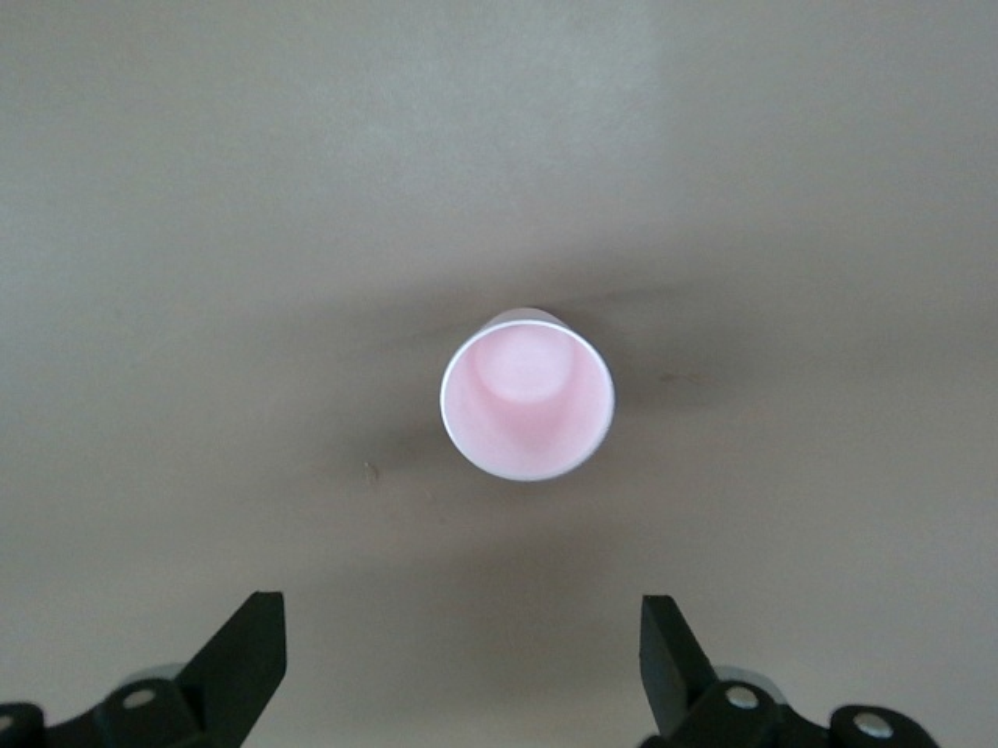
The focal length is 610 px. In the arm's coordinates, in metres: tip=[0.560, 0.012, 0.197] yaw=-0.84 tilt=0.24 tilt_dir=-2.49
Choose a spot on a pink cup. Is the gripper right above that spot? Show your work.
Pink cup: pixel (527, 388)
Spot straight below the gripper: (491, 381)
Gap right in the image ≈ 0.021 m
Gap up in the image ≈ -0.005 m
Image right, in the arm's axes = (cos(yaw), sin(yaw)) = (cos(-0.84), sin(-0.84)) = (0.667, -0.745)
Image up, in the arm's axes = (-sin(yaw), cos(yaw)) = (0.745, 0.667)
Move = gap right * image right + gap up * image up = 0.021 * (0.667, -0.745) + (-0.005) * (0.745, 0.667) = (0.010, -0.019) m
New position = tip + move = (0.560, 0.012) + (0.010, -0.019) = (0.570, -0.007) m
Distance to move = sqrt(0.010^2 + (-0.019)^2) = 0.021 m
Lined up (within 0.02 m)? 0.021 >= 0.02, so no
